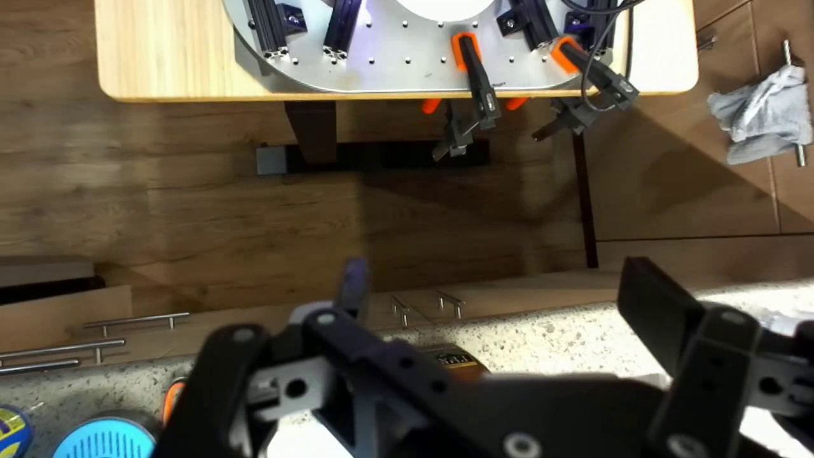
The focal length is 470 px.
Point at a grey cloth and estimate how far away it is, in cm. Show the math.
Pixel: (761, 113)
Endpoints: (755, 85), (778, 153)
Size in the image = sqrt((778 - 755)**2 + (153 - 85)**2) = 72 px
True size ~ 12.2 cm
Distance from the camera = focal length * true size / size in the image = 470 * 12.2 / 72 = 79.6 cm
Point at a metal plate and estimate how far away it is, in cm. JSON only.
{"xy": [388, 43], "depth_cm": 50.6}
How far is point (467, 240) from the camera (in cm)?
147.7
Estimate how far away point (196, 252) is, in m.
1.353
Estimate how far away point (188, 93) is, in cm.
48.1
